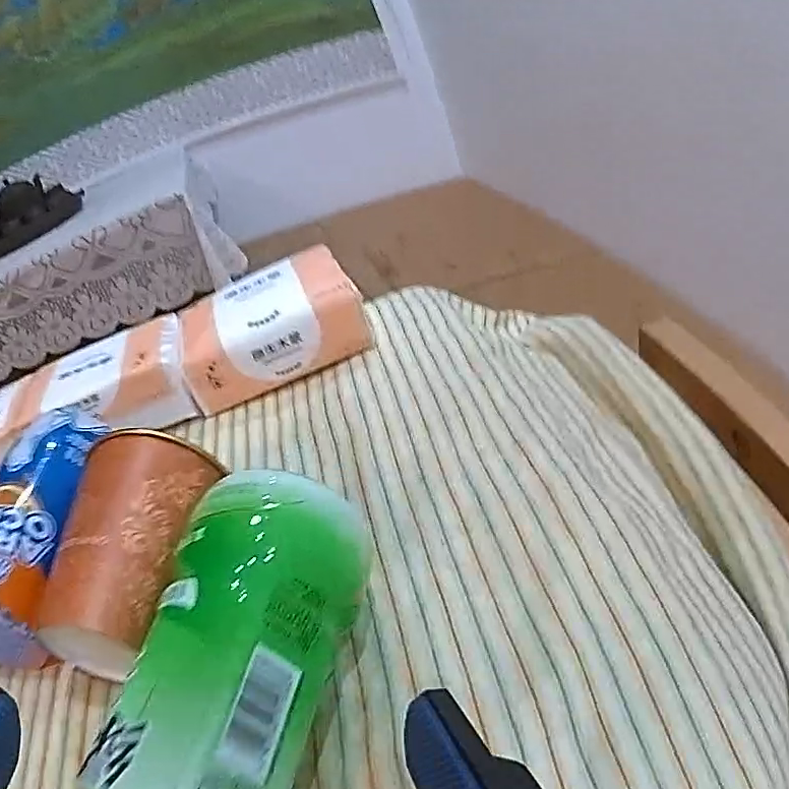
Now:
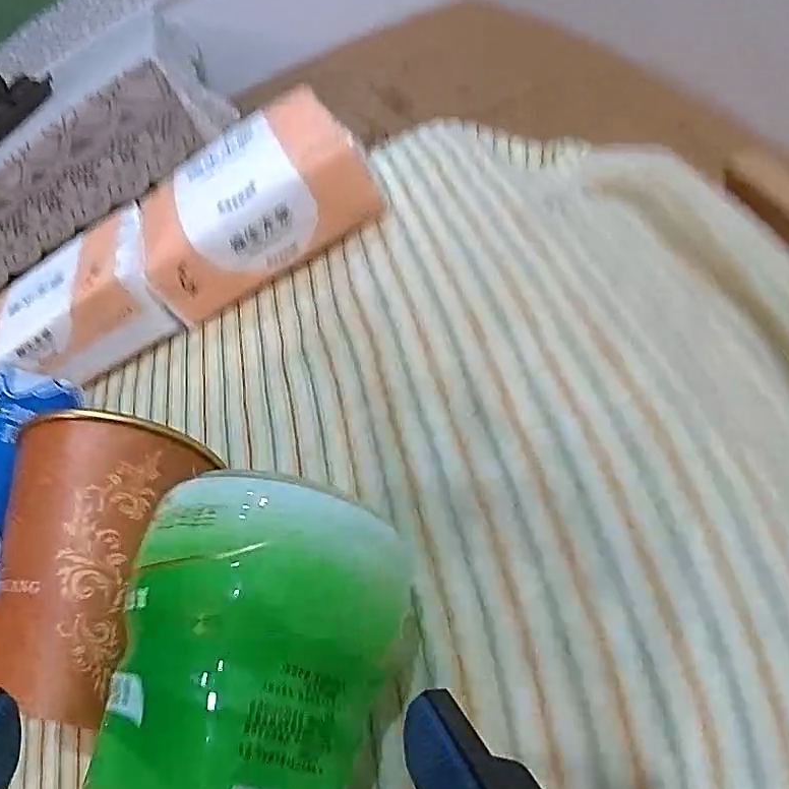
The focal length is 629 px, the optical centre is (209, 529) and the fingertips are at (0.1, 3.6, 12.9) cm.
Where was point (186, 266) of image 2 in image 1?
[215, 365]
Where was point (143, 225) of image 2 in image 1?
[182, 328]
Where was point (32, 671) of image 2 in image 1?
[87, 599]
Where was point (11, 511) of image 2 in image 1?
[82, 495]
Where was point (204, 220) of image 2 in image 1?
[235, 331]
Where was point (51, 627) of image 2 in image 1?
[111, 568]
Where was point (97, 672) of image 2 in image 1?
[139, 606]
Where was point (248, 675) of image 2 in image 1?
[269, 578]
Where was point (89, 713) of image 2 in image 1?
[133, 630]
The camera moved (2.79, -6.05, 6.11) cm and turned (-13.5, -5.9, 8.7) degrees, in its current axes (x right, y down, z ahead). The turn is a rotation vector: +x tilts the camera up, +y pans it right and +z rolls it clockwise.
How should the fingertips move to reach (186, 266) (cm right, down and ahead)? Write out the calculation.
In image 1: (215, 365)
Lens distortion: too large to triangulate
Estimated depth ≈ 26.0 cm
Right of the camera ≈ -1.0 cm
Down from the camera ≈ -11.6 cm
From the fingertips = (right, down, depth) - fingertips = (-1.0, -11.6, 26.0) - (0.1, 3.6, 12.9) = (-1.1, -15.2, 13.1) cm
Between the fingers? no
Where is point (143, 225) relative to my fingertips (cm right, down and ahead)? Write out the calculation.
In image 1: (182, 328)
Lens distortion: too large to triangulate
Estimated depth ≈ 27.8 cm
Right of the camera ≈ -3.2 cm
Down from the camera ≈ -14.8 cm
From the fingertips = (right, down, depth) - fingertips = (-3.2, -14.8, 27.8) - (0.1, 3.6, 12.9) = (-3.3, -18.4, 14.9) cm
Between the fingers? no
